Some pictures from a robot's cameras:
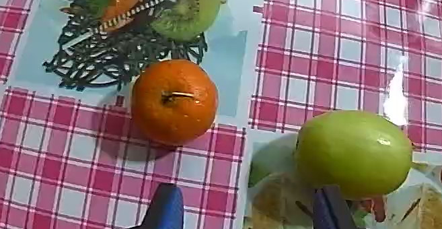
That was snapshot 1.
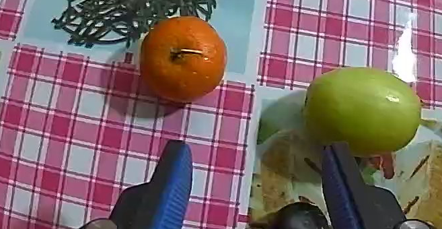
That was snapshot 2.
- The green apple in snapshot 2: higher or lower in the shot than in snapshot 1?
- Higher.
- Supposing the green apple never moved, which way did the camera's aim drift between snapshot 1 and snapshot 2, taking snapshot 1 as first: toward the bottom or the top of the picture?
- The bottom.
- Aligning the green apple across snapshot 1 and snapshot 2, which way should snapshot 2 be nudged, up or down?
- Down.
